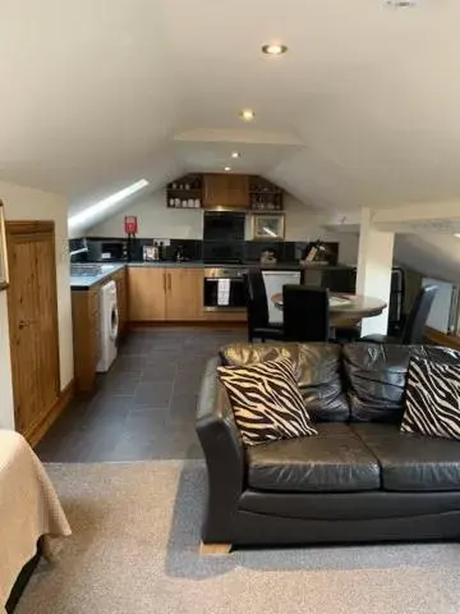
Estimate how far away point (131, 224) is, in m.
6.830
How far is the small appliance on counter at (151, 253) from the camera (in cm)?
691.4
